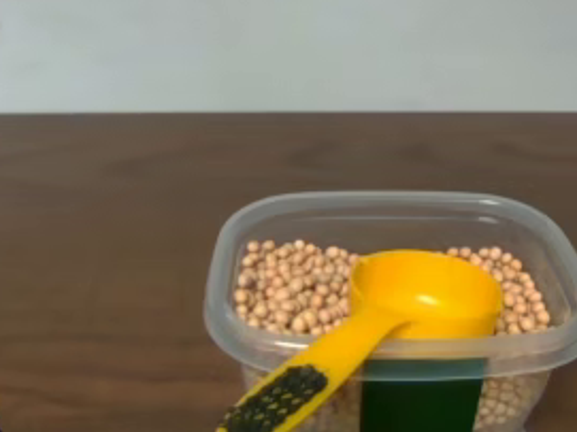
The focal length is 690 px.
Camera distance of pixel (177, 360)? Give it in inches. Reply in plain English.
Relative to the camera, pixel (177, 360) sits at a depth of 13.9 in.
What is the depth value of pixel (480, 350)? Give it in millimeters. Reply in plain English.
Pixel (480, 350) lies at roughly 249 mm from the camera.
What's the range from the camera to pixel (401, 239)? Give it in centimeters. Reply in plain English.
Along the camera's viewing axis, pixel (401, 239) is 34.4 cm out.
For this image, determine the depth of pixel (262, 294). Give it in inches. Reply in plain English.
In camera coordinates, pixel (262, 294) has a depth of 12.1 in.
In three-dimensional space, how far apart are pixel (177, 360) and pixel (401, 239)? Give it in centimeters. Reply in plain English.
The vector from pixel (177, 360) to pixel (401, 239) has a length of 12.8 cm.
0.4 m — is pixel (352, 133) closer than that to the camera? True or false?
false
